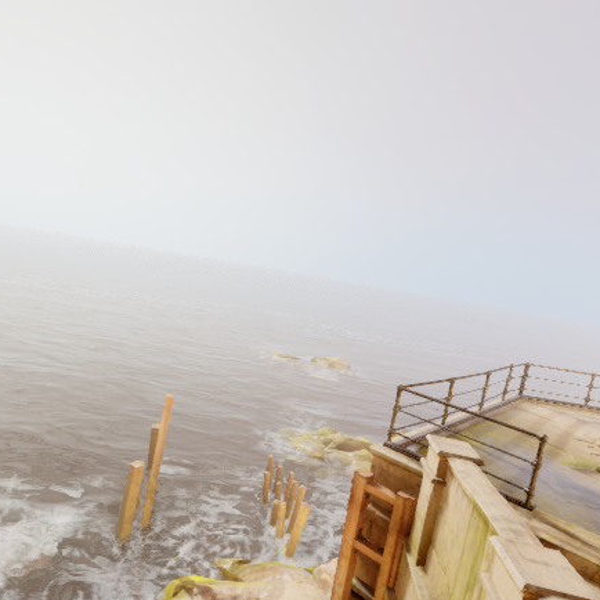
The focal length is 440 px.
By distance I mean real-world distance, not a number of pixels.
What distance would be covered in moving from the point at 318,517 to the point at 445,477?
17.5m

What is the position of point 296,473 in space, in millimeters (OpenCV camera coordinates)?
(-313, 9656, 24193)

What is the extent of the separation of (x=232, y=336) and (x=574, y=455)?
58601mm

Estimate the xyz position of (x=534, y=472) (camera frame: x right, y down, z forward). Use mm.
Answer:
(2888, 2186, 5850)

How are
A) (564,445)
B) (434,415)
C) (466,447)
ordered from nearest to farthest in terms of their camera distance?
(466,447)
(564,445)
(434,415)

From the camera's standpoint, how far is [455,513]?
513 cm

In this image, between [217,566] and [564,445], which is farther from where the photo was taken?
[217,566]

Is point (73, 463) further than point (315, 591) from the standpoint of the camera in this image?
Yes

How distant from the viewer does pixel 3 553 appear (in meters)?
13.5

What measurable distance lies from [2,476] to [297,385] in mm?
29378

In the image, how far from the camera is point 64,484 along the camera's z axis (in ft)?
62.2

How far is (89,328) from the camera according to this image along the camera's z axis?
52182 mm

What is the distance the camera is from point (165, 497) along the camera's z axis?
1982 cm

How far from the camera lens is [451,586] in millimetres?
4839

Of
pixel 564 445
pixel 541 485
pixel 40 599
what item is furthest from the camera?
pixel 40 599

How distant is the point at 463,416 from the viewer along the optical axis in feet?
31.5

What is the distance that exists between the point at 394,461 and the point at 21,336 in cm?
4657

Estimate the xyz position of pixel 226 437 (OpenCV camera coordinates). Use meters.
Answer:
(-4.92, 9.04, 28.06)

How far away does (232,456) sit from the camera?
2550 centimetres

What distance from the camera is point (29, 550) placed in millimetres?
13895

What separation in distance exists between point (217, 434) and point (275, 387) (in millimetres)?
14199

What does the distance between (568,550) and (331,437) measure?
79.3 ft

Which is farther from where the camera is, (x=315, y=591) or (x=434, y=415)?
(x=434, y=415)
